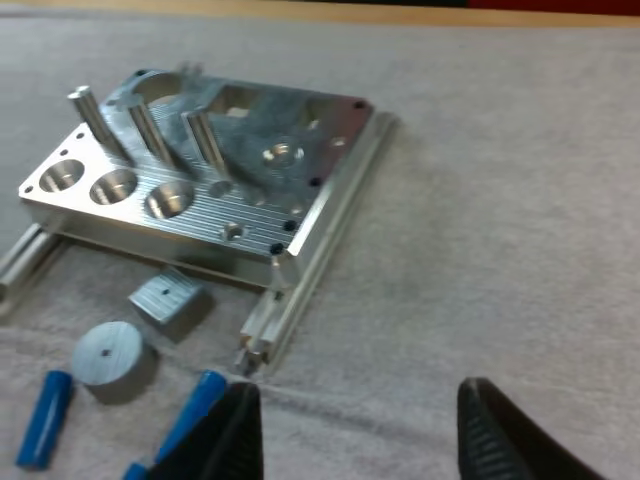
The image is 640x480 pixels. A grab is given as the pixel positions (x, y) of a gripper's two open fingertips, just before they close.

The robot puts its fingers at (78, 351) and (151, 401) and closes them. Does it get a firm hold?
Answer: Yes

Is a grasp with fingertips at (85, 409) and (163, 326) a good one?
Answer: No

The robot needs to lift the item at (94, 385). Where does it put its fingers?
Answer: [[74, 392], [164, 372]]

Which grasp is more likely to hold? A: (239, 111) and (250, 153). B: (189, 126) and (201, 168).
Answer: B

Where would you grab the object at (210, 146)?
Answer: [[183, 150], [227, 138]]

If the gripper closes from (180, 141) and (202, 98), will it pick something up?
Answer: No

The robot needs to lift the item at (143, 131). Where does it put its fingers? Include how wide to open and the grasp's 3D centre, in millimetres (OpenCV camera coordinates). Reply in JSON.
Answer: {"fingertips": [[125, 140], [170, 123]], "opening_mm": 39, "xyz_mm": [-146, -96, 496]}

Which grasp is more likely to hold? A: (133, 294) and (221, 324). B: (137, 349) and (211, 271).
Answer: A

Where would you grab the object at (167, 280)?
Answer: [[127, 294], [208, 341]]

